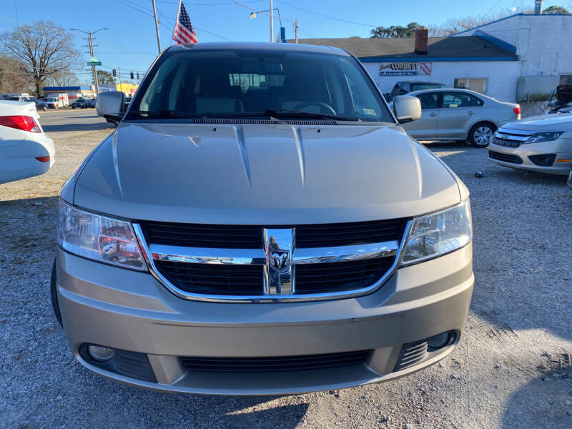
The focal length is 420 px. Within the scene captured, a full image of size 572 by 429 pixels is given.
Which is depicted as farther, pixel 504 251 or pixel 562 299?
pixel 504 251

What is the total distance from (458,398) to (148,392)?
1.56 meters

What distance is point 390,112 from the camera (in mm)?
2783

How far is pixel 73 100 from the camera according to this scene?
72.5 meters

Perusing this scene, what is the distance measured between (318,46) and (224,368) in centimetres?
272

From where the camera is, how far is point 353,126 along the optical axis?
2.48 metres

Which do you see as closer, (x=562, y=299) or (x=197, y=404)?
(x=197, y=404)

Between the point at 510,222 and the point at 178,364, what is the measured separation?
4.42 m

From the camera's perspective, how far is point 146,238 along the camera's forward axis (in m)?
1.56

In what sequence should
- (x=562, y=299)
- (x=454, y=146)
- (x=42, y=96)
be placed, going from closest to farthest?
1. (x=562, y=299)
2. (x=454, y=146)
3. (x=42, y=96)

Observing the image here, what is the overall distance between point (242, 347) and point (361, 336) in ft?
1.44

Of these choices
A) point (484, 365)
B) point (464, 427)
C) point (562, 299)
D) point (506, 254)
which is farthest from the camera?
point (506, 254)

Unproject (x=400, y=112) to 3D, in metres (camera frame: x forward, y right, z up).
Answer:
(2.95, 0.81, 0.72)

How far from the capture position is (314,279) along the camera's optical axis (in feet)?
5.17

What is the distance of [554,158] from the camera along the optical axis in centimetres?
634

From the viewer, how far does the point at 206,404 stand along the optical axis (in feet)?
6.66

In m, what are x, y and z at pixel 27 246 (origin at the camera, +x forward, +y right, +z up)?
(4.00, -2.49, -0.31)

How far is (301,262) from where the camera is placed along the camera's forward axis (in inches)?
60.2

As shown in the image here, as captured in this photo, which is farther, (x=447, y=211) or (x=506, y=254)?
(x=506, y=254)

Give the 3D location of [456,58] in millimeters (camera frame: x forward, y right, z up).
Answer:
(22672, 9313, 8532)

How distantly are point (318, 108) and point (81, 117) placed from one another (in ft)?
104

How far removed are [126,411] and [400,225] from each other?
1.54 meters

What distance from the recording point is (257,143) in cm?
201
